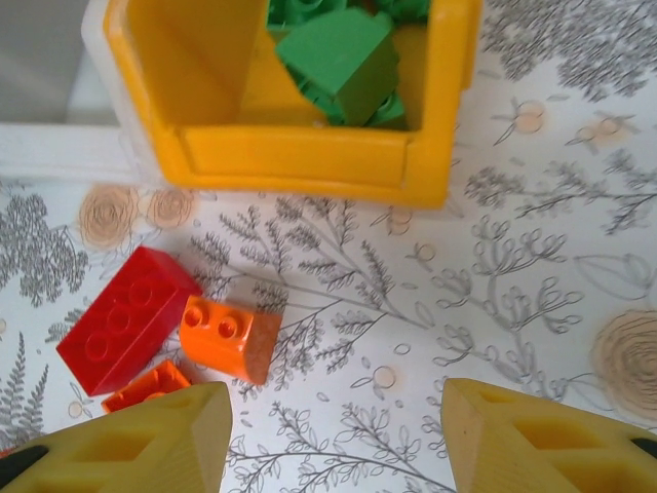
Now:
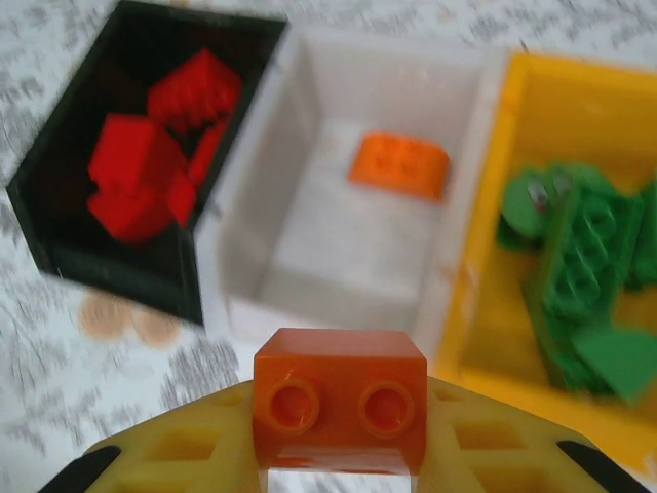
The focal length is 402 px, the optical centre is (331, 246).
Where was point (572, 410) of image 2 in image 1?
[297, 133]
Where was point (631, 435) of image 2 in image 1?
[364, 144]
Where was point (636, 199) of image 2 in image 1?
out of view
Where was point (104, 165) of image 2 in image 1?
out of view
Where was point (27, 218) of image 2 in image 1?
out of view
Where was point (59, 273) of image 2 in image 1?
out of view
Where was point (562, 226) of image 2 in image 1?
out of view
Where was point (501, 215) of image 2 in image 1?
out of view
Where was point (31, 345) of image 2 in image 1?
out of view
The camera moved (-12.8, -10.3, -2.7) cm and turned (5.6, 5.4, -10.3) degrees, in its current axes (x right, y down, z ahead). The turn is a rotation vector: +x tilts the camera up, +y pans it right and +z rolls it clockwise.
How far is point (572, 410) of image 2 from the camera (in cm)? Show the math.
In image 1: (297, 133)
Lens distortion: small
Corrected for the turn = (297, 133) rotated by (-5.6, -5.4, 10.3) degrees = (277, 166)
Shift in x = 277 - 572 = -295 px
Pixels from centre = 277 - 331 = -54 px
Depth = (focal length * move right - pixels from centre * move ahead) / shift = (402 * (-12.8) - (-54) * (-2.7)) / (-295) = (-5145.6 - 145.8) / (-295) = -5291.4 / (-295) = 17.9 cm
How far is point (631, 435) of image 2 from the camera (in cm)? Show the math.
In image 1: (364, 144)
Lens distortion: small
Corrected for the turn = (364, 144) rotated by (-5.6, -5.4, 10.3) degrees = (340, 189)
Shift in x = 340 - 631 = -291 px
Pixels from centre = 340 - 331 = 9 px
Depth = (focal length * move right - pixels from centre * move ahead) / shift = (402 * (-12.8) - 9 * (-2.7)) / (-291) = (-5145.6 - (-24.3)) / (-291) = -5121.3 / (-291) = 17.6 cm
